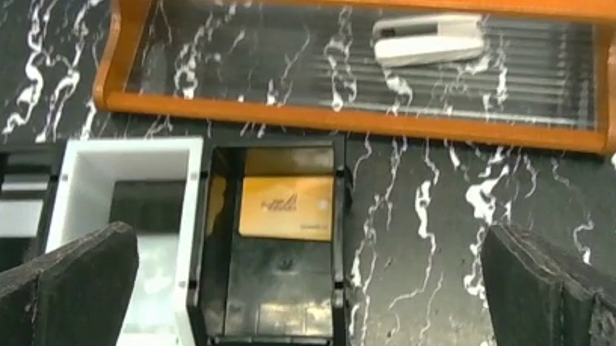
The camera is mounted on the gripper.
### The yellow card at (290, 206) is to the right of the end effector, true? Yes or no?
no

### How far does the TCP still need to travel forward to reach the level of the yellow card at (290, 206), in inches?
9.3 in

